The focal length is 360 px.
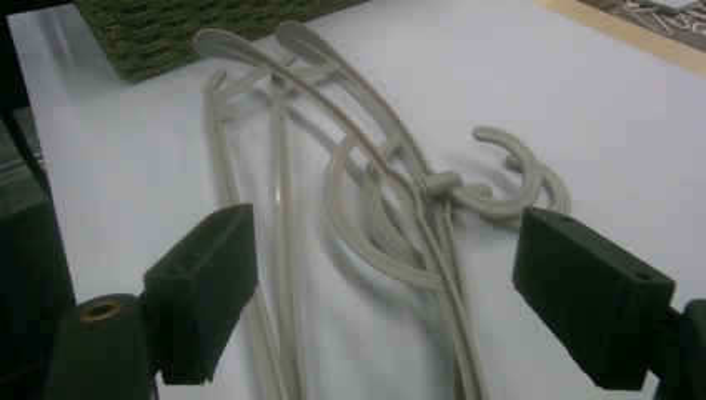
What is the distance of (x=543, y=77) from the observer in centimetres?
32.5

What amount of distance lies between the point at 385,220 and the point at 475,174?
8.1cm

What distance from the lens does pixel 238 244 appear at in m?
0.087

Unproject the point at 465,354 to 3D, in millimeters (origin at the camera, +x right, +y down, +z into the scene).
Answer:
(55, 74, 174)

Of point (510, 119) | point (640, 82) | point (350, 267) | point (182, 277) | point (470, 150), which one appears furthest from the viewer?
point (640, 82)

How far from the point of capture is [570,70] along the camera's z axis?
0.331 m

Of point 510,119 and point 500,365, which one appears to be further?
point 510,119

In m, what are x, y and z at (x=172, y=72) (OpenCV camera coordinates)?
(-0.165, -0.117, 0.330)

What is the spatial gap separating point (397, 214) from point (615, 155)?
0.173 m

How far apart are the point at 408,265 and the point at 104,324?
0.158 m

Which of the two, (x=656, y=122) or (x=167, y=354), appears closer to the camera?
(x=167, y=354)

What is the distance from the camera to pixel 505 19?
39.1cm

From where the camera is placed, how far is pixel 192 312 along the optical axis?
2.62 inches

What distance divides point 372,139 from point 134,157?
17.6cm

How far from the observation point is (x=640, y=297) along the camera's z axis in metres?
0.066

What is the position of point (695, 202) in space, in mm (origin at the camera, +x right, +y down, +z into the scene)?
(226, 2, 237)

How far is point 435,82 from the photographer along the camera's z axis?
320 millimetres

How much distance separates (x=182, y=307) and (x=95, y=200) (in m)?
0.225

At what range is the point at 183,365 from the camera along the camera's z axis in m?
0.068

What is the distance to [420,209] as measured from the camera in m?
0.207

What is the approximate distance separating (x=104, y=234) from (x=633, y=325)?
0.854 ft

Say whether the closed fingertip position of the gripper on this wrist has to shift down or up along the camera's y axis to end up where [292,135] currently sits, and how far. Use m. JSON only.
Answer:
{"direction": "up", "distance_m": 0.056}

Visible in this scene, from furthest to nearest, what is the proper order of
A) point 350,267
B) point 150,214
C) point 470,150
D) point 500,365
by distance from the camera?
1. point 470,150
2. point 150,214
3. point 350,267
4. point 500,365

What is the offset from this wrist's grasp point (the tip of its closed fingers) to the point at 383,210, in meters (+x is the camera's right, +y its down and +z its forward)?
(0.011, 0.000, 0.112)

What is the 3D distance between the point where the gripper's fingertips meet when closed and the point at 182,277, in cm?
6.2

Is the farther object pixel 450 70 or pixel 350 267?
pixel 450 70

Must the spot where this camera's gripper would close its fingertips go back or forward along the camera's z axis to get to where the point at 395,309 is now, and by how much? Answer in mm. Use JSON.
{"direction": "forward", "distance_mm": 82}
